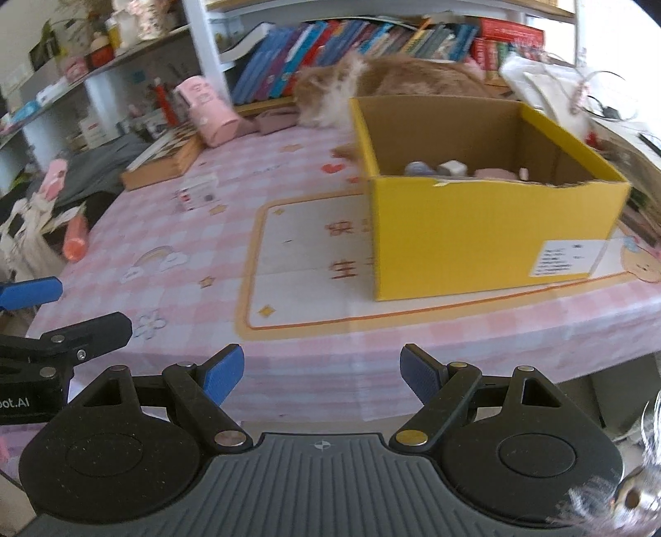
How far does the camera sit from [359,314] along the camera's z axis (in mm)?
257

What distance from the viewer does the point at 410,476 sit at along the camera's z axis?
45 millimetres

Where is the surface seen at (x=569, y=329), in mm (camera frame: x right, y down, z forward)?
(229, 50, 212)

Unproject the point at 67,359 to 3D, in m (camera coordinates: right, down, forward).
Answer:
(-0.113, 0.038, 0.100)

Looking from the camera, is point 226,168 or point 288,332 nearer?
point 288,332

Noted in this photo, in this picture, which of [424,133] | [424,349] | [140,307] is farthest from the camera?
[424,133]

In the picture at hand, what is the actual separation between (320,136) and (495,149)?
32.3 cm

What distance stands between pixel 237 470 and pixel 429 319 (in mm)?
222

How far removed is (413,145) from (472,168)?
0.310ft

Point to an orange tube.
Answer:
(76, 239)

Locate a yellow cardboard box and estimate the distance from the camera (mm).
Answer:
(487,230), 199 mm

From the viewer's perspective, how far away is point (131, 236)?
0.41 meters

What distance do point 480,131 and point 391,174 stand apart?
14.0 cm

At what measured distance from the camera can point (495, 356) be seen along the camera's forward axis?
0.774 feet

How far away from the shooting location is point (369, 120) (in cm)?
34.2

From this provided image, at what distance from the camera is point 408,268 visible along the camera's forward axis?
230 millimetres

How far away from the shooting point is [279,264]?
31.4 centimetres

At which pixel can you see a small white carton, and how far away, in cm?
(197,195), 41.5 cm

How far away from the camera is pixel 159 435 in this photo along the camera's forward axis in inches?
2.07

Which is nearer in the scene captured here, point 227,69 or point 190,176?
point 190,176
